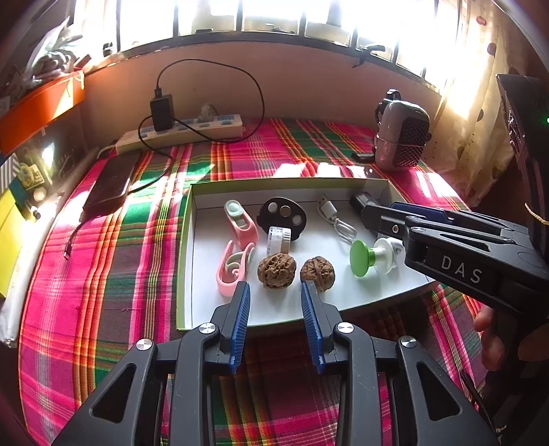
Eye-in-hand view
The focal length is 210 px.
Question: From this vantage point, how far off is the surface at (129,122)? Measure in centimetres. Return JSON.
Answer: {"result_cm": 37.7}

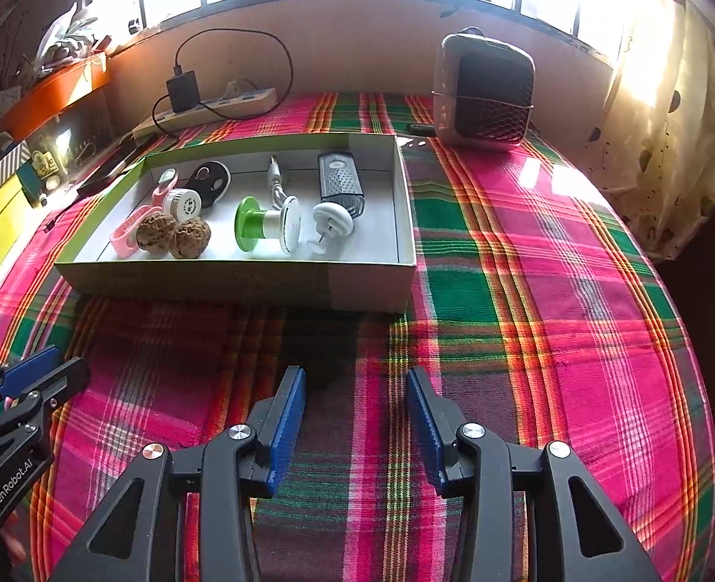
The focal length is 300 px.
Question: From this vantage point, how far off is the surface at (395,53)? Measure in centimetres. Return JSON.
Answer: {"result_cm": 39.0}

